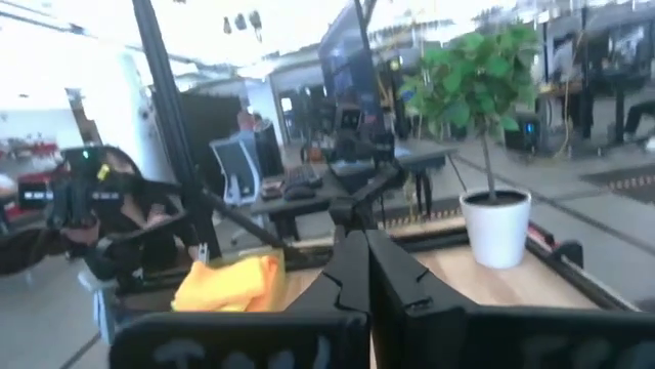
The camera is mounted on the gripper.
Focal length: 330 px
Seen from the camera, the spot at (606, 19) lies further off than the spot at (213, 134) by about 0.69 meters.
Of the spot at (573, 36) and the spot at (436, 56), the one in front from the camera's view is the spot at (436, 56).
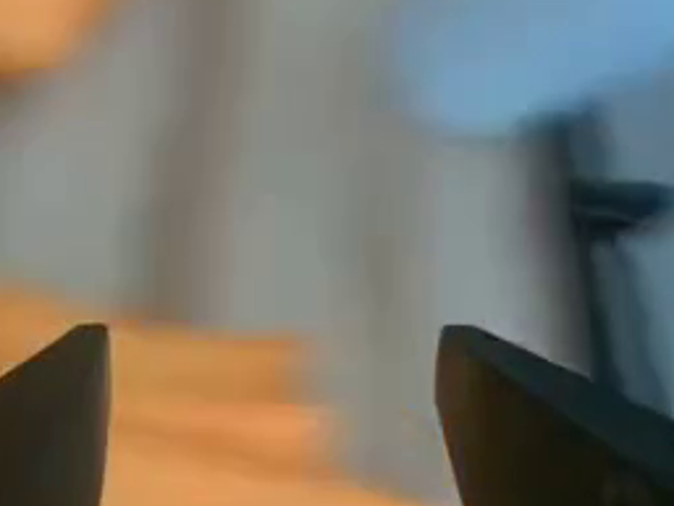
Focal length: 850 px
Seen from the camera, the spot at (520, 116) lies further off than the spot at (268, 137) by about 0.08 meters.
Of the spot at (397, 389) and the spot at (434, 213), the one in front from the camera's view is the spot at (397, 389).
